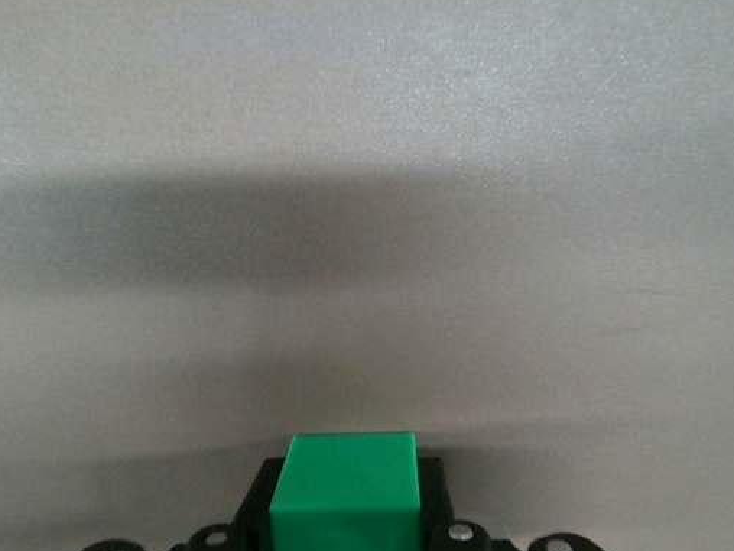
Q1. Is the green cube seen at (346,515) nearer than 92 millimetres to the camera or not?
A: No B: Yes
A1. A: No

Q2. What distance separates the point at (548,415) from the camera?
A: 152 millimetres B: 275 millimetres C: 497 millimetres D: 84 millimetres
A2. A: 152 millimetres

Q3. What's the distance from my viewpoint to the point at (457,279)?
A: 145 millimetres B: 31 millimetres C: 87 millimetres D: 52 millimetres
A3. A: 145 millimetres

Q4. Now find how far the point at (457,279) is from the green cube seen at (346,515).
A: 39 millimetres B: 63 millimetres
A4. B: 63 millimetres

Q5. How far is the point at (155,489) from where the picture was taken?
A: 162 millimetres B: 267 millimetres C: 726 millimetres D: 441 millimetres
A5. A: 162 millimetres

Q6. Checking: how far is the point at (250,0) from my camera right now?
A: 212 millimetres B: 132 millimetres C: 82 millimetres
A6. B: 132 millimetres

